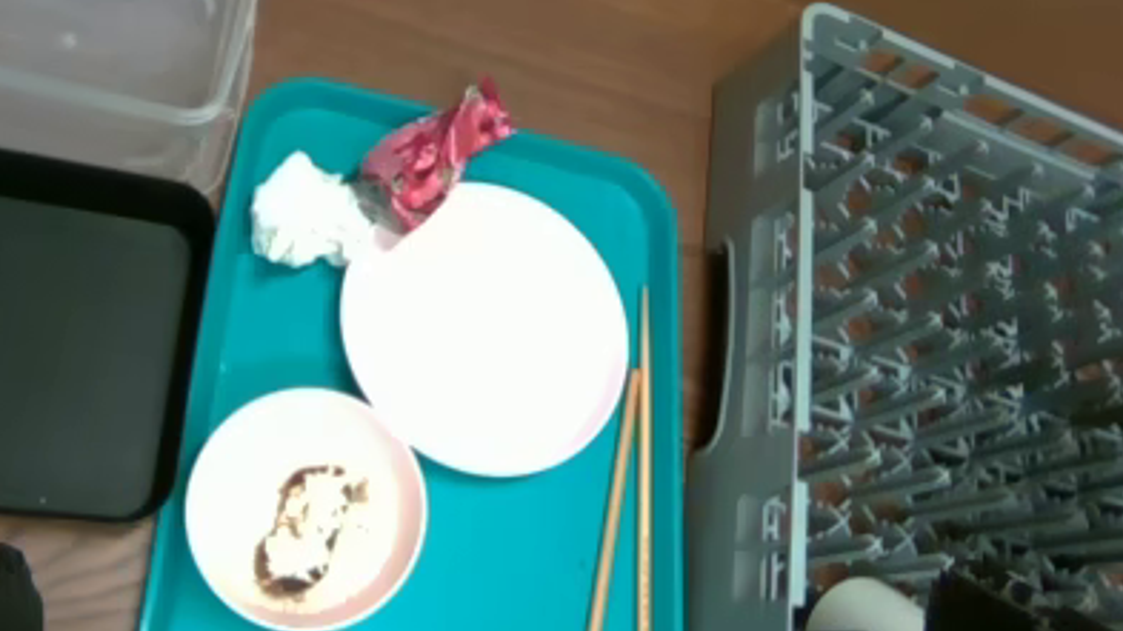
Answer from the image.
(1) Find the true width of the white bowl at (x=301, y=426).
[1] 267 mm [2] 122 mm [3] 1275 mm [4] 583 mm
Solution: 2
(2) Which sits further from the lens, the pale plate at (x=487, y=324) or the grey dish rack?
[1] the grey dish rack [2] the pale plate
Solution: 1
